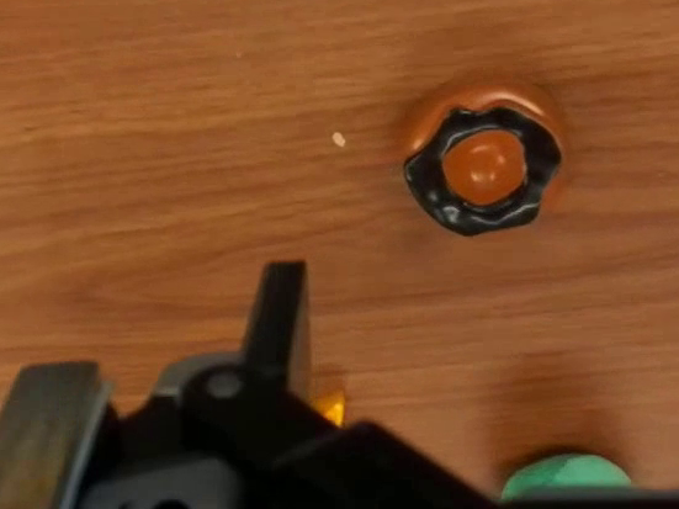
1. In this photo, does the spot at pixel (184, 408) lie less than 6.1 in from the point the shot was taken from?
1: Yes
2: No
1
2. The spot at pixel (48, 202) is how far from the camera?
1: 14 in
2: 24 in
1
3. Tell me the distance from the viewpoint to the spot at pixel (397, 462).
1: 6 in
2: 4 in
2
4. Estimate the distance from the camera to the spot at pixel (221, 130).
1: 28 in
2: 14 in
2
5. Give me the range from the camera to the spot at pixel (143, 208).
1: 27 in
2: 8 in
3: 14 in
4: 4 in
3
